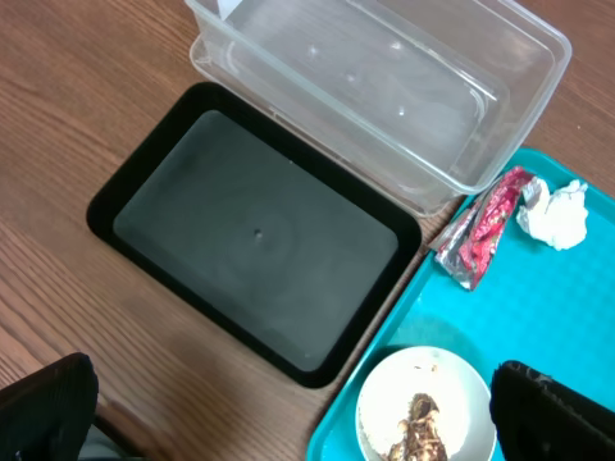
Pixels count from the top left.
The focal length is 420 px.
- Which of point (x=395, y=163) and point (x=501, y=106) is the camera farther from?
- point (x=501, y=106)
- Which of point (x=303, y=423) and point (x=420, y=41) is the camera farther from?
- point (x=420, y=41)
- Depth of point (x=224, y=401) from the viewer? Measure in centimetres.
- approx. 37.8 cm
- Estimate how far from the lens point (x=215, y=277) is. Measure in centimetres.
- approx. 40.1 cm
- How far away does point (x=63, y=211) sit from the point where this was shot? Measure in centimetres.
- approx. 40.0 cm
